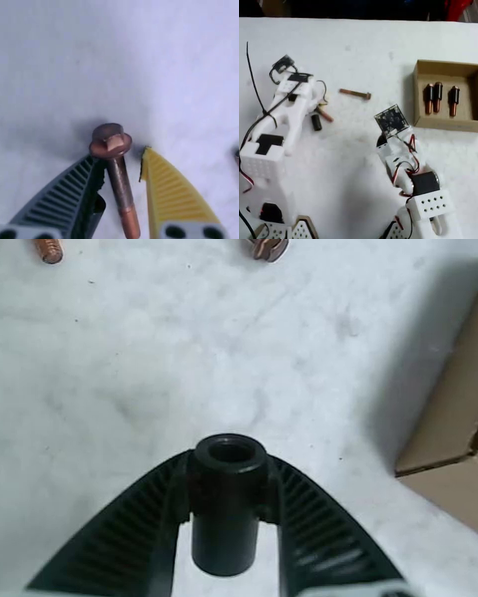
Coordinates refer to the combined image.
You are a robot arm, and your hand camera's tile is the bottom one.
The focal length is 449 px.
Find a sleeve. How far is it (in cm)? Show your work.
Pixel: (225, 512)
Opposite edges: (232, 435), (232, 575)
Span in pixels = 575 - 435 = 140 px
Real span ≈ 4.1 cm
Distance from the camera = focal length · real span / span in pixels = 449 · 4.1 / 140 = 13.1 cm
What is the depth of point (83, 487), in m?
0.172
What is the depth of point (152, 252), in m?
0.208
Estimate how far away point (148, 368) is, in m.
0.191
